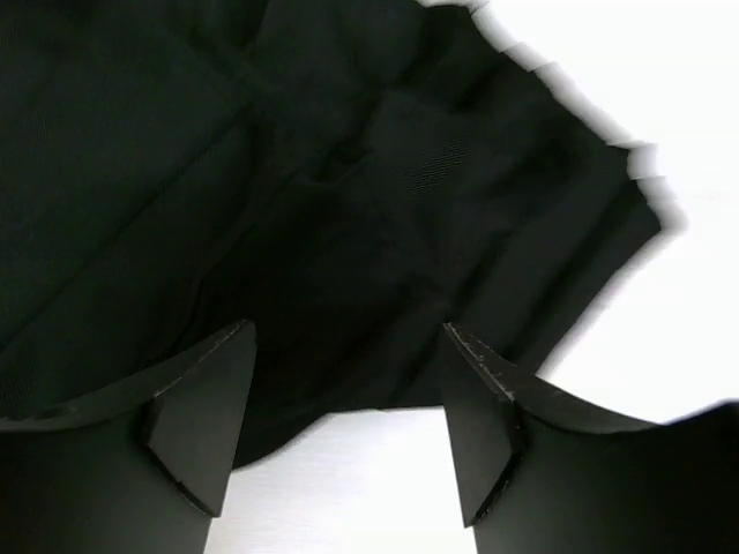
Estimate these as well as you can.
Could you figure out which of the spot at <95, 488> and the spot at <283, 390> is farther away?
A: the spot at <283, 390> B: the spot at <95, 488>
A
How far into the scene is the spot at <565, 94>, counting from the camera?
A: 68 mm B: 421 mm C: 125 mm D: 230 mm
D
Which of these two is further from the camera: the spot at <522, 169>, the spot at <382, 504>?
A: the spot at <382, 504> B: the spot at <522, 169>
A
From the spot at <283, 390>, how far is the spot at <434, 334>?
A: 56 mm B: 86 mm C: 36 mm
B
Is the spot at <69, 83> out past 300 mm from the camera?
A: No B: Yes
A
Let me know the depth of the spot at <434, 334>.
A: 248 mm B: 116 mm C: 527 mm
A
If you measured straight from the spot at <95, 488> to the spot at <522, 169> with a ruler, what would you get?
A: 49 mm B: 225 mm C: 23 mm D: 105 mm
B
